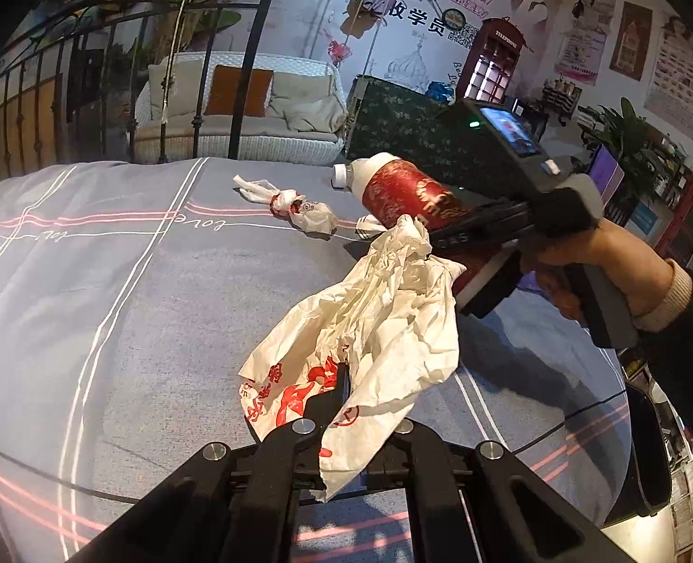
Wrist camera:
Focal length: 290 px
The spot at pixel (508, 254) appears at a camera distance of 0.184 m.
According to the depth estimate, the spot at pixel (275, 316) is 0.220 m from the camera.
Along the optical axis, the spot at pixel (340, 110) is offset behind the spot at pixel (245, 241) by 1.054 m.
